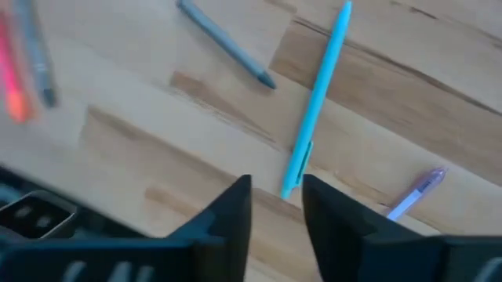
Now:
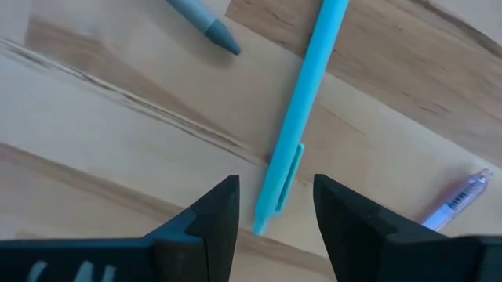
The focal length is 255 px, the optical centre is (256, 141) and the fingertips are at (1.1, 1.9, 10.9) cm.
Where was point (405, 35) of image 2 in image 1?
[377, 78]
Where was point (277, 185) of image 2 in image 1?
[295, 167]
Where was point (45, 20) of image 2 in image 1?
[180, 73]
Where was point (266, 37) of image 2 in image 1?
[290, 79]
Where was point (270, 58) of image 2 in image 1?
[292, 90]
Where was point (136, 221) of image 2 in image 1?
[207, 185]
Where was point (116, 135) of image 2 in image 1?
[206, 132]
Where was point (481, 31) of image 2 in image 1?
[429, 75]
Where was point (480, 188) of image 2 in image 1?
[439, 178]
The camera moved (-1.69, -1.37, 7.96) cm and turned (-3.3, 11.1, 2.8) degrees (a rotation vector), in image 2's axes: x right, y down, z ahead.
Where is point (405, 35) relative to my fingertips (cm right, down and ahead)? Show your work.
In image 1: (377, 78)
Lens distortion: small
Without the rotation = (377, 78) rotated by (3.3, -11.1, -2.8) degrees = (319, 63)
Disparity in x = 319 - 405 = -86 px
Pixels from centre = 319 - 256 = 63 px
Depth = (focal length * move right - pixels from centre * move ahead) / disparity = (255 * (-1.69) - 63 * 7.96) / (-86) = (-430.95 - 501.48) / (-86) = -932.43 / (-86) = 10.8 cm
Right of the camera = (x - centre x) * depth / focal length = (405 - 256) * 10.8 / 255 = 6.3 cm
Down from the camera = (y - centre y) * depth / focal length = (35 - 141) * 10.8 / 255 = -4.5 cm
Offset = (right, down, depth) - fingertips = (6.3, -4.5, 10.8) - (1.1, 1.9, 10.9) = (5.2, -6.4, -0.1) cm
Is that point where the fingertips would close? no
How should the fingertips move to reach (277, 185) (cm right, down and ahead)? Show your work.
In image 1: (295, 167)
Lens distortion: small
Without the rotation = (295, 167) rotated by (3.3, -11.1, -2.8) degrees = (246, 151)
Disparity in y = 151 - 185 = -34 px
Pixels from centre = 151 - 141 = 10 px
Depth = (focal length * move down - pixels from centre * move ahead) / disparity = (255 * (-1.37) - 10 * 7.96) / (-34) = (-349.35 - 79.6) / (-34) = -428.95 / (-34) = 12.6 cm
Right of the camera = (x - centre x) * depth / focal length = (277 - 256) * 12.6 / 255 = 1.0 cm
Down from the camera = (y - centre y) * depth / focal length = (185 - 141) * 12.6 / 255 = 2.2 cm
Offset = (right, down, depth) - fingertips = (1.0, 2.2, 12.6) - (1.1, 1.9, 10.9) = (-0.1, 0.3, 1.7) cm
Is that point where the fingertips would close? maybe
